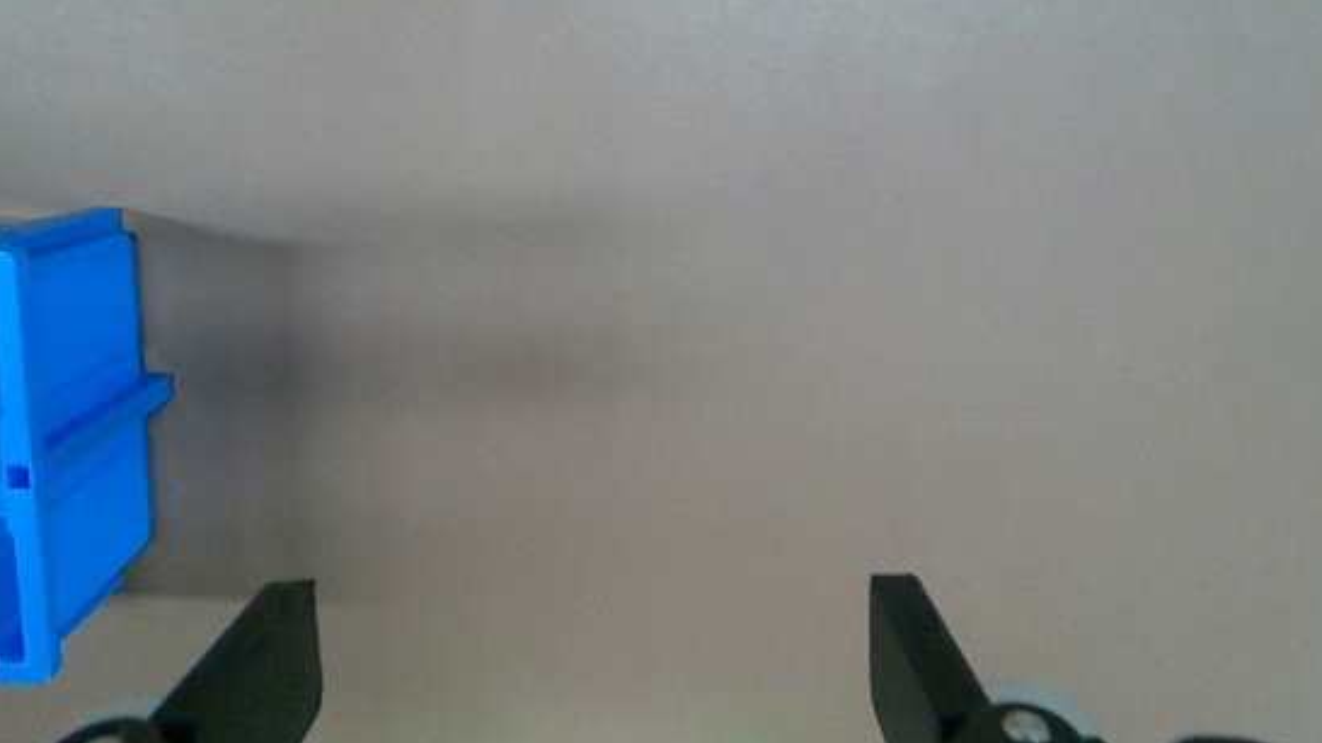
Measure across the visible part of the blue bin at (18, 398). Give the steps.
Real size ≈ 25.2 cm
Opposite edges: (24, 226), (24, 681)
Size in the image = 681 - 226 = 455 px
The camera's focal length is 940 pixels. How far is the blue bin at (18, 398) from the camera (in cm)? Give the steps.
Depth = focal length * real size / size in the image = 940 * 25.2 / 455 = 52.1 cm
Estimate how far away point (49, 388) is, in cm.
52.3
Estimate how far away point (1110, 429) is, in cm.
65.0
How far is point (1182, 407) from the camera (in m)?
0.648
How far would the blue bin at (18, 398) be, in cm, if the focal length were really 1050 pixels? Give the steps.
Depth = focal length * real size / size in the image = 1050 * 25.2 / 455 = 58.2 cm
